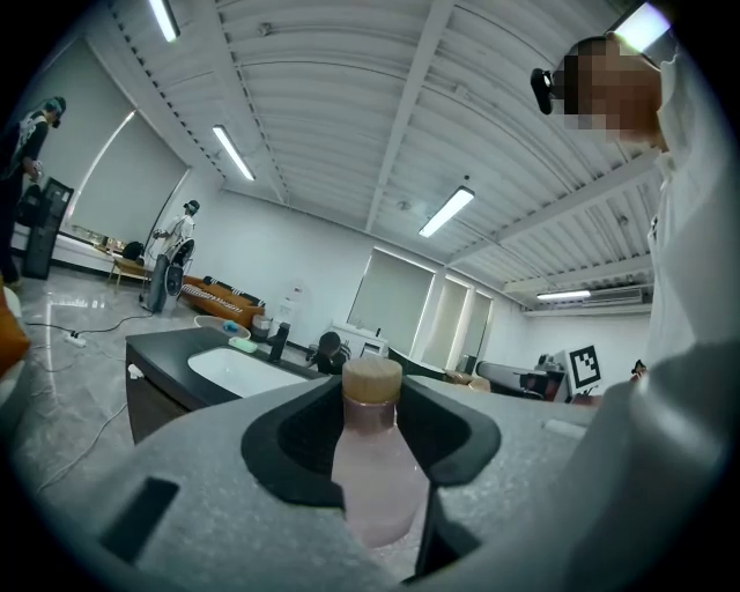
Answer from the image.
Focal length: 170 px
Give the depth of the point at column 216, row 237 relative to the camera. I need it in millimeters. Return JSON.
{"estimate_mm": 3199}
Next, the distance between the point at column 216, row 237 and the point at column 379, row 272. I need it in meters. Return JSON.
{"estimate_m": 3.930}
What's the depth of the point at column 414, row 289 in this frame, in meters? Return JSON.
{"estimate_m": 3.934}
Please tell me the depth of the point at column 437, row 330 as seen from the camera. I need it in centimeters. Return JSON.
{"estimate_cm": 395.4}
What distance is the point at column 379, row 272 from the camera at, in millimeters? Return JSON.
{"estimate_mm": 3832}
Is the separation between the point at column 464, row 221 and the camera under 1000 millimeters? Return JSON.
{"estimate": false}
